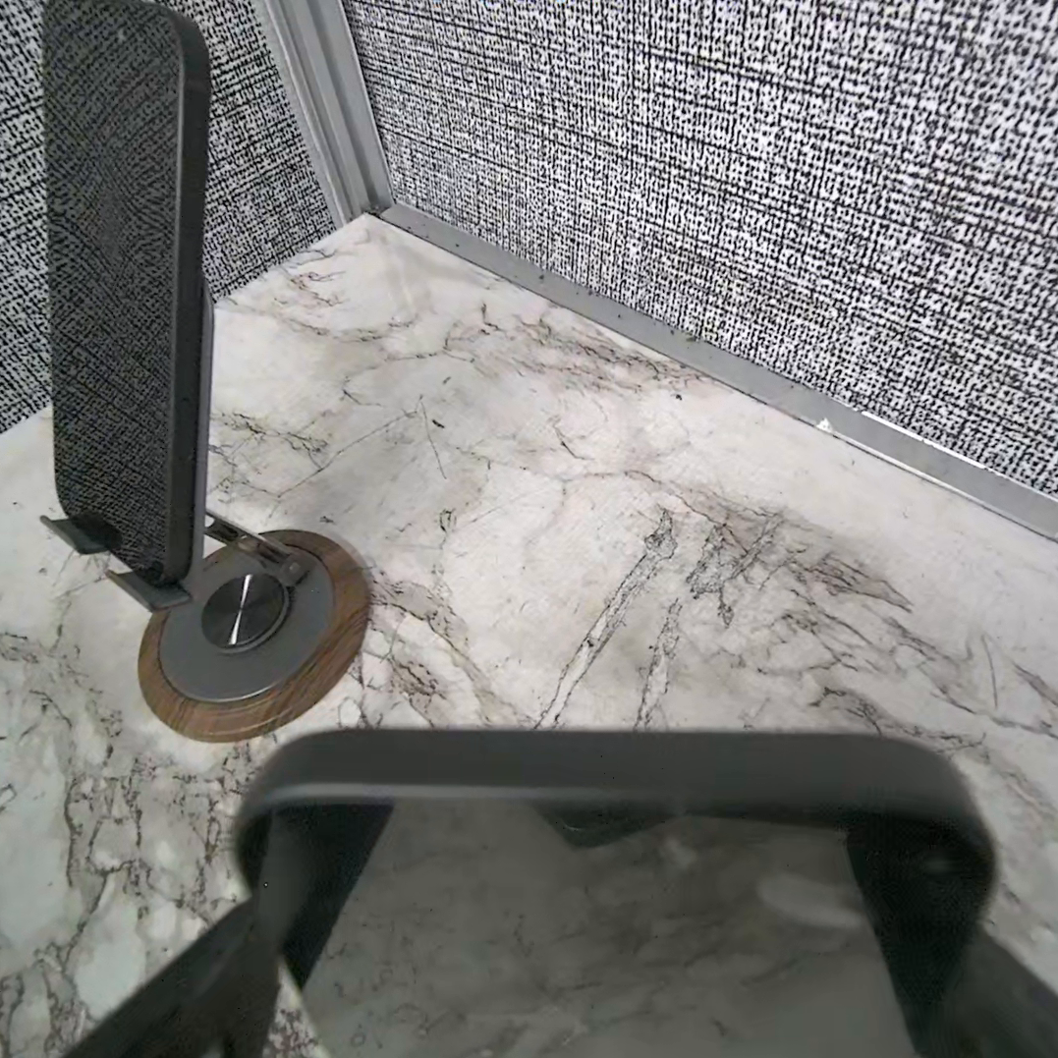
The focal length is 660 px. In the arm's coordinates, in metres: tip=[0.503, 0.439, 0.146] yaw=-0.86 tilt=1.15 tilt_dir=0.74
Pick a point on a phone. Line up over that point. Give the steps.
Phone: pixel (126, 55)
Going straight down, the gripper lands at: (611, 1039)
Offset right in the image ≈ -0.111 m
Offset up in the image ≈ 0.182 m
Image right, in the arm's axes = (cos(yaw), sin(yaw)) = (cos(-0.86), sin(-0.86)) = (0.652, -0.758)
Image up, in the arm's axes = (-sin(yaw), cos(yaw)) = (0.758, 0.652)
Move = offset right * image right + offset up * image up = -0.111 * (0.652, -0.758) + 0.182 * (0.758, 0.652) = (0.066, 0.203) m
New position = tip + move = (0.503, 0.439) + (0.066, 0.203) = (0.569, 0.642) m
Length of the move = sqrt(0.066^2 + 0.203^2) = 0.213 m
Lined up to begin with (within 0.02 m)? 0.213 >= 0.02, so no
